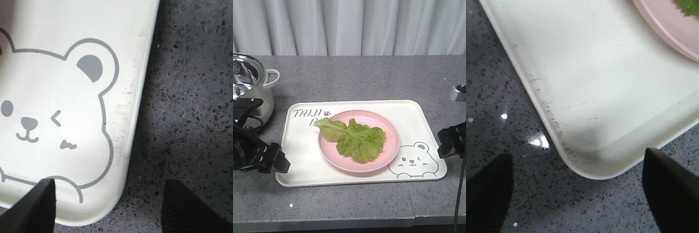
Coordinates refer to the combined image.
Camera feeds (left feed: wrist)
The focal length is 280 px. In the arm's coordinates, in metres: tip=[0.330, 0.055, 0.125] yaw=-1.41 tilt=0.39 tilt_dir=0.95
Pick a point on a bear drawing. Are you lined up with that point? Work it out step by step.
Bear drawing: pixel (36, 123)
Spot straight below the gripper: (133, 172)
Gap right in the picture ≈ -0.063 m
Gap up in the picture ≈ 0.026 m
Picture right, in the arm's axes = (cos(yaw), sin(yaw)) = (cos(-1.41), sin(-1.41)) = (0.160, -0.987)
Picture up, in the arm's axes = (-sin(yaw), cos(yaw)) = (0.987, 0.160)
Move = gap right * picture right + gap up * picture up = -0.063 * (0.160, -0.987) + 0.026 * (0.987, 0.160) = (0.016, 0.066) m
Goal = tip + move = (0.330, 0.055) + (0.016, 0.066) = (0.346, 0.121) m
Distance to move = sqrt(0.016^2 + 0.066^2) = 0.068 m
Lined up (within 0.02 m)? 0.068 >= 0.02, so no
